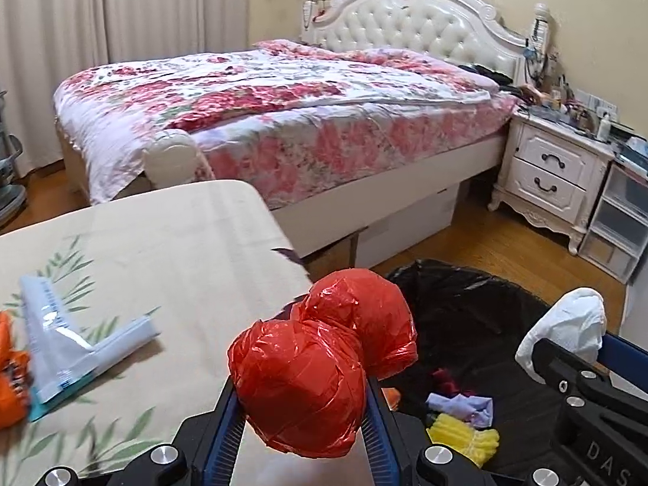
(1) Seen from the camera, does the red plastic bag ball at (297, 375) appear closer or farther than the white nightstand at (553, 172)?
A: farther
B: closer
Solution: B
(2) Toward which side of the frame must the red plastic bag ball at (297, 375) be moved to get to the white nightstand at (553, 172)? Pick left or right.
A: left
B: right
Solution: B
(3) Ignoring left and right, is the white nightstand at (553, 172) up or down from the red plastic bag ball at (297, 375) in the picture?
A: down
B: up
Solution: B
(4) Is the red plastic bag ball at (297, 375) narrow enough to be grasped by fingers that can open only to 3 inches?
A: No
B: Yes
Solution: B
